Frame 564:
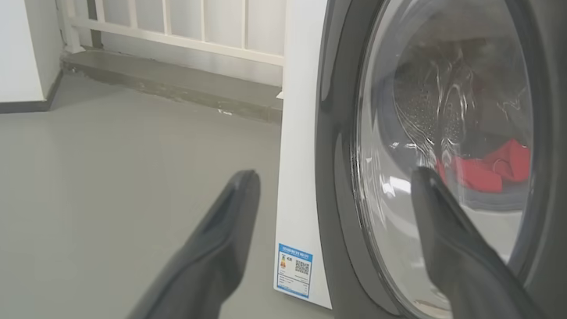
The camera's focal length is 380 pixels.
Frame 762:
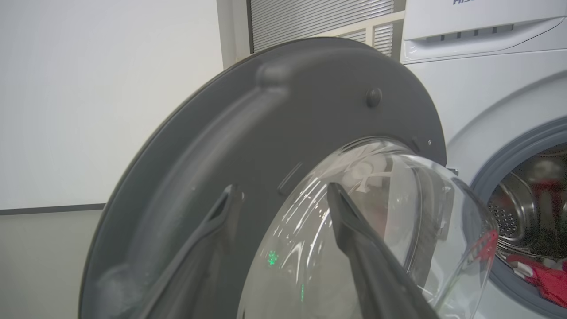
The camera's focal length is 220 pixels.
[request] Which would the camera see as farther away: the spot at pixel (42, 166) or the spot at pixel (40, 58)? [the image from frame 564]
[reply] spot at pixel (40, 58)
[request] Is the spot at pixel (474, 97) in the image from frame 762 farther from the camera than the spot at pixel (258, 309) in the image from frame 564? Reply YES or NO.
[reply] NO
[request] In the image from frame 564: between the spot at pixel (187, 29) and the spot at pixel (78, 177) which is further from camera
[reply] spot at pixel (187, 29)
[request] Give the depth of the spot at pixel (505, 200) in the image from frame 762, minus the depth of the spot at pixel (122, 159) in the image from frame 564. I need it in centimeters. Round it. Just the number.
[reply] -86
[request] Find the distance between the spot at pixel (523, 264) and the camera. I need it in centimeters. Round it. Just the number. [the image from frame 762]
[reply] 38
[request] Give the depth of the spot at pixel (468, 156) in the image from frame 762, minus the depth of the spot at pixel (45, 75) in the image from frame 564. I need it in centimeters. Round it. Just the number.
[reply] -114
